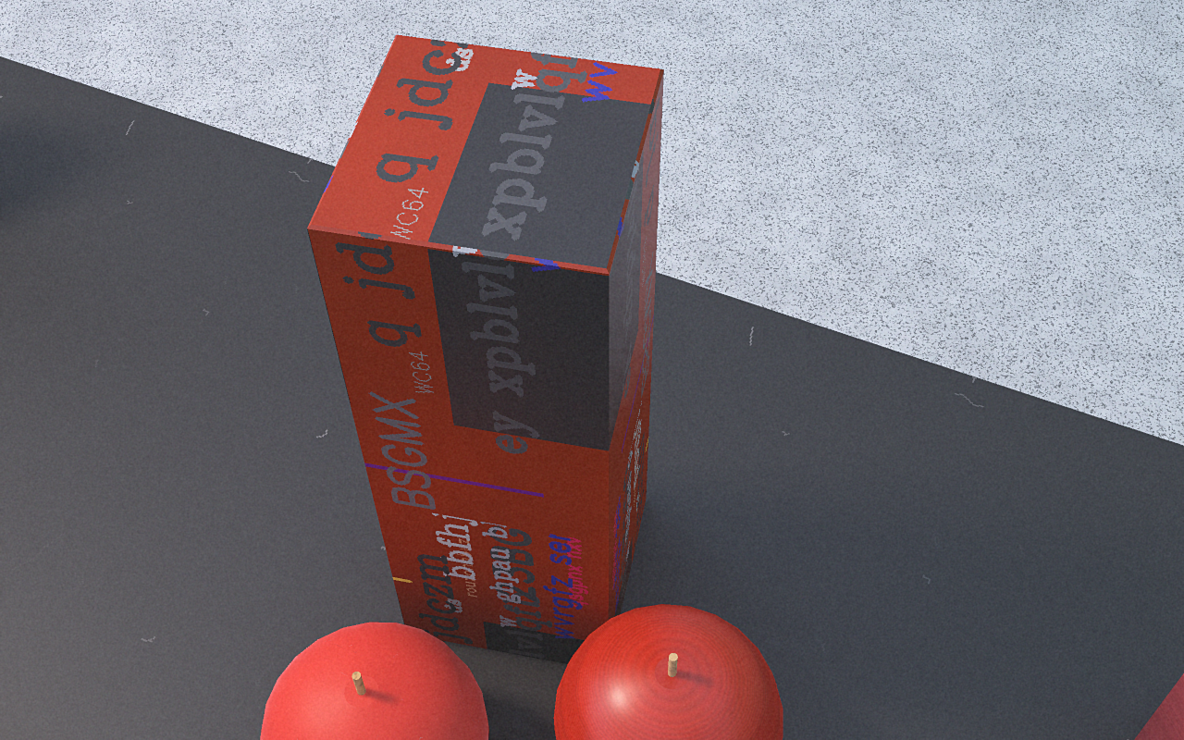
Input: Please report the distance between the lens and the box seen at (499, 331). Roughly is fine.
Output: Approx. 13in.
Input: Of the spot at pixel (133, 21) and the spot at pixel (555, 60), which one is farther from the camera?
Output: The spot at pixel (133, 21).
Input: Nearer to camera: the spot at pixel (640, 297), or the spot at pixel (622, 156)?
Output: The spot at pixel (622, 156).
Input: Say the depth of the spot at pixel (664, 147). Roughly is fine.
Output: Approx. 61in.
